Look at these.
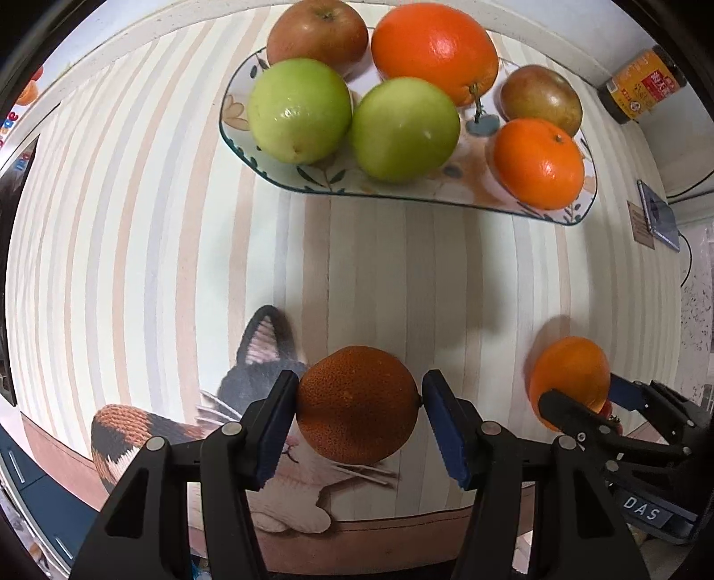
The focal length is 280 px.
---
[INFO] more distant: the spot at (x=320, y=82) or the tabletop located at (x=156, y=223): the tabletop located at (x=156, y=223)
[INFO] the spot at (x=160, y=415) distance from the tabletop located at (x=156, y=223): 0.128 m
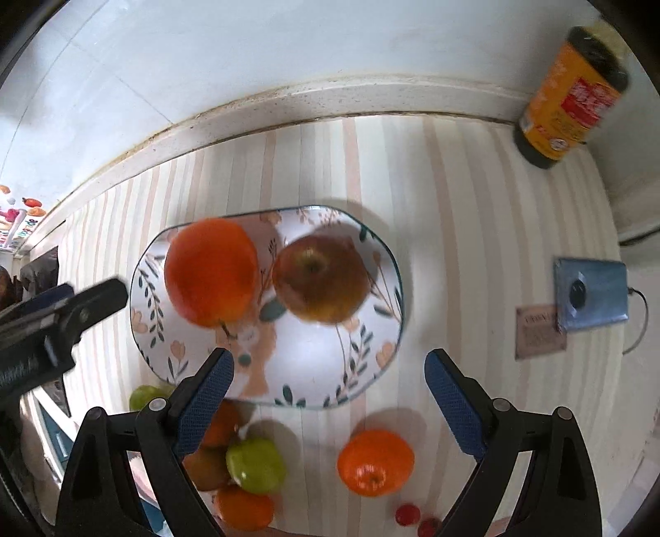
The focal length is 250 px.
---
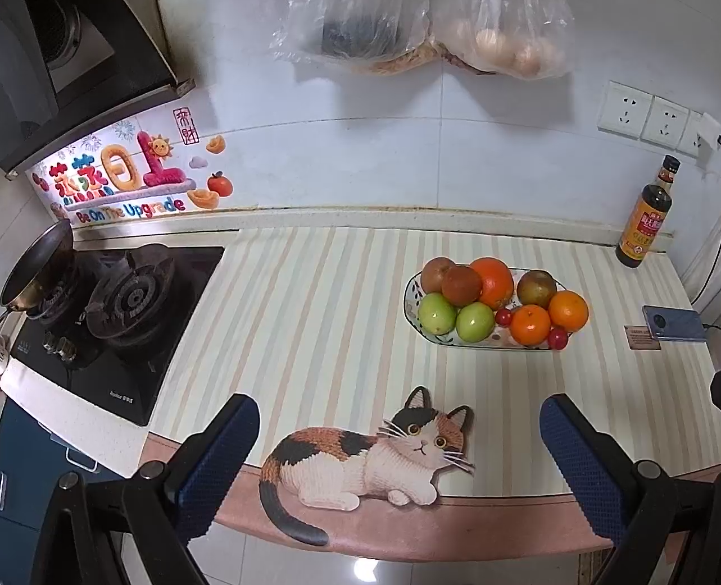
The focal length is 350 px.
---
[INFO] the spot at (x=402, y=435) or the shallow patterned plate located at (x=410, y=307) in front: the spot at (x=402, y=435)
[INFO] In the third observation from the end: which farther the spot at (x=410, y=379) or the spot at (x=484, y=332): the spot at (x=484, y=332)
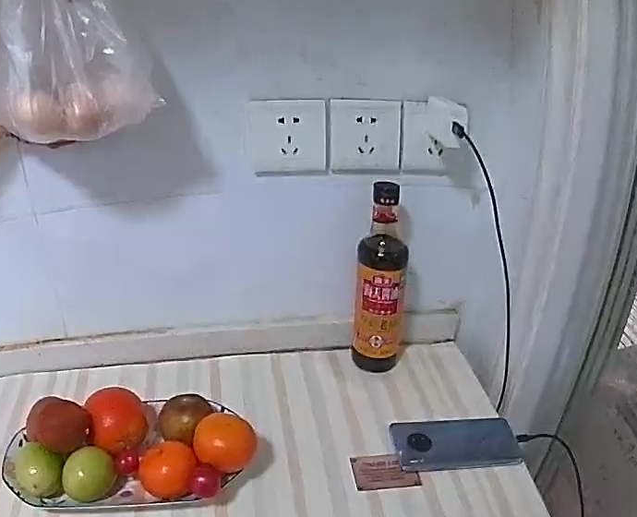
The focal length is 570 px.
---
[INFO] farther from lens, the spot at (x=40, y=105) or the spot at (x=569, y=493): the spot at (x=569, y=493)
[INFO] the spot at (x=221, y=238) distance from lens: 0.694 m
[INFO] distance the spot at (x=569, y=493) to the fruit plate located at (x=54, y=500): 0.647 m
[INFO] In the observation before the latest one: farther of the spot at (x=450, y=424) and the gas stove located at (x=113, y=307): the gas stove located at (x=113, y=307)
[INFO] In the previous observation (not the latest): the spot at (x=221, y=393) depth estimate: 0.481 m
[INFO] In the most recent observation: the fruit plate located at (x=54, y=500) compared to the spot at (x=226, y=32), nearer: the fruit plate located at (x=54, y=500)
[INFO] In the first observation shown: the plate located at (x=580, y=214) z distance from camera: 0.134 m
